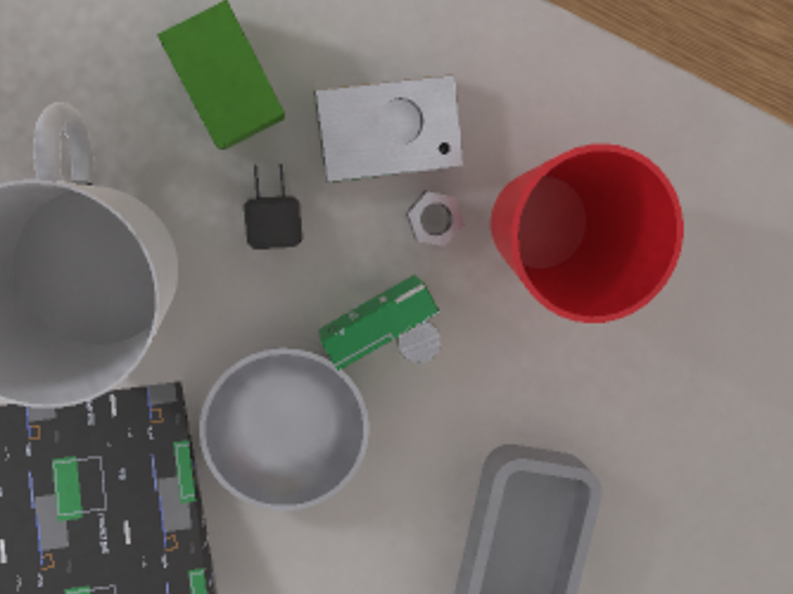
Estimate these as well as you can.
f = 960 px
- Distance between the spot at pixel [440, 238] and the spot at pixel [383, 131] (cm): 6.1
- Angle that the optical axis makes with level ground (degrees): 80
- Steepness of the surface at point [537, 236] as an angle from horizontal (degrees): 0
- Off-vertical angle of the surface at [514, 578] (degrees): 90
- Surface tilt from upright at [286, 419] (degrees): 90
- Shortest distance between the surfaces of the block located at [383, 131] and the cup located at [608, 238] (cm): 2.5
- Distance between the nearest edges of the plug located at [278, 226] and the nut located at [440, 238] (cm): 5.5
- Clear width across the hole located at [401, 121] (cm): 2.2
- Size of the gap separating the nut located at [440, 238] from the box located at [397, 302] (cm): 1.8
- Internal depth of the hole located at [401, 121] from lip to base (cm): 1.0
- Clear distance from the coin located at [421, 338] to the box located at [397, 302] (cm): 0.4
